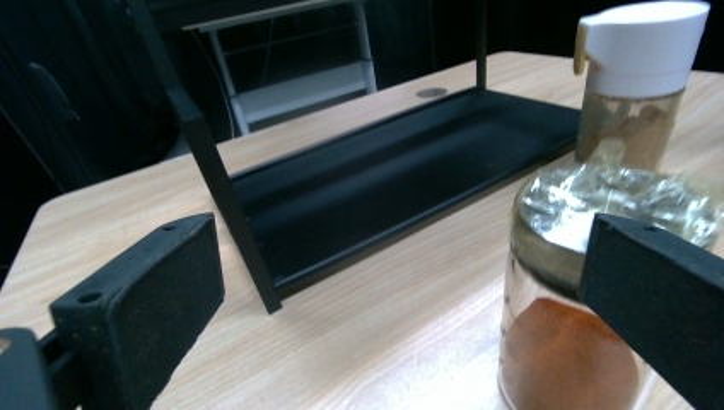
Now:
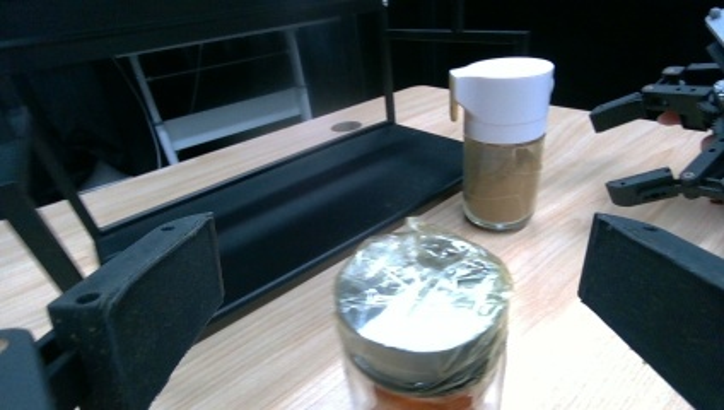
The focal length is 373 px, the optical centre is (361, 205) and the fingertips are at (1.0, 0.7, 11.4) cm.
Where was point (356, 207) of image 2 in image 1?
[453, 168]
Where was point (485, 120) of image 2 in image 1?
[617, 71]
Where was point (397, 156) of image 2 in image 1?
[491, 120]
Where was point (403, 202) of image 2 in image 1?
[506, 163]
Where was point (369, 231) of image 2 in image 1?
[473, 190]
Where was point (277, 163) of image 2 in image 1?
[363, 128]
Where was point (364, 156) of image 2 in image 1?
[455, 120]
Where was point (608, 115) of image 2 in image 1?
out of view
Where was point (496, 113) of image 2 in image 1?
[631, 63]
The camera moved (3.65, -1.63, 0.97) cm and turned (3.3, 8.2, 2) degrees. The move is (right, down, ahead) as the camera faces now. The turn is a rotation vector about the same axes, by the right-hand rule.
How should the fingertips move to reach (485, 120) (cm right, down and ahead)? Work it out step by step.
Same point in image 1: (617, 71)
Lens distortion: small
Corrected for the turn = (617, 71) rotated by (-3.3, -8.2, -2) degrees = (537, 97)
Parallax in x = 537 - 485 = 52 px
Pixels from centre = 537 - 361 = 176 px
Depth = (focal length * move right - pixels from centre * move ahead) / parallax = (373 * 3.65 - 176 * 0.97) / 52 = (1361.45 - 170.72) / 52 = 1190.73 / 52 = 22.9 cm
Right of the camera = (x - centre x) * depth / focal length = (485 - 361) * 22.9 / 373 = 7.6 cm
Down from the camera = (y - centre y) * depth / focal length = (120 - 205) * 22.9 / 373 = -5.2 cm
Offset = (right, down, depth) - fingertips = (7.6, -5.2, 22.9) - (1.0, 0.7, 11.4) = (6.6, -5.9, 11.5) cm
Between the fingers? no
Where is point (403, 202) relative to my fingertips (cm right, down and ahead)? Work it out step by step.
Same point in image 1: (506, 163)
Lens distortion: small
Corrected for the turn = (506, 163) rotated by (-3.3, -8.2, -2) degrees = (446, 182)
Parallax in x = 446 - 403 = 43 px
Pixels from centre = 446 - 361 = 85 px
Depth = (focal length * move right - pixels from centre * move ahead) / parallax = (373 * 3.65 - 85 * 0.97) / 43 = (1361.45 - 82.45) / 43 = 1279 / 43 = 29.7 cm
Right of the camera = (x - centre x) * depth / focal length = (403 - 361) * 29.7 / 373 = 3.3 cm
Down from the camera = (y - centre y) * depth / focal length = (202 - 205) * 29.7 / 373 = -0.2 cm
Offset = (right, down, depth) - fingertips = (3.3, -0.2, 29.7) - (1.0, 0.7, 11.4) = (2.3, -0.9, 18.3) cm
Between the fingers? no
